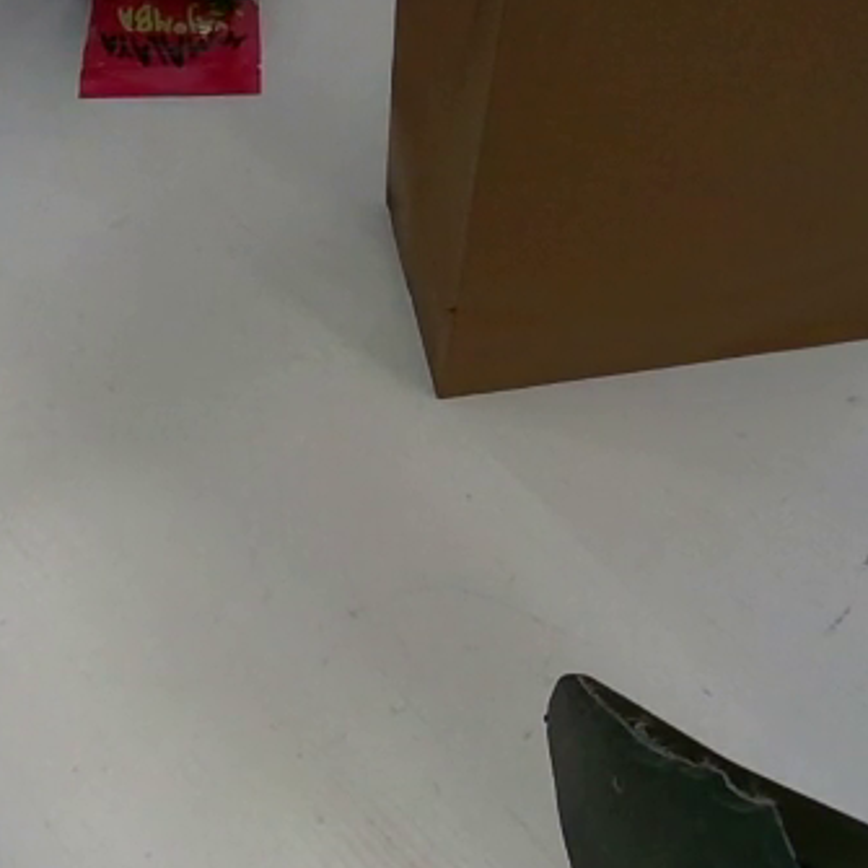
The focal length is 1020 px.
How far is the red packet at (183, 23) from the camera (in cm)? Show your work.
True span ≈ 8.3 cm
Edge pixels: (91, 23), (257, 23)
Span in the image = 257 − 91 = 166 px
Distance from the camera = focal length × true span ÷ span in the image = 1020 × 8.3 ÷ 166 = 51.0 cm
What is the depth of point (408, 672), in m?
0.375
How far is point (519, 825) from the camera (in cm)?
35.2
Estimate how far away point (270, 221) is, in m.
0.462
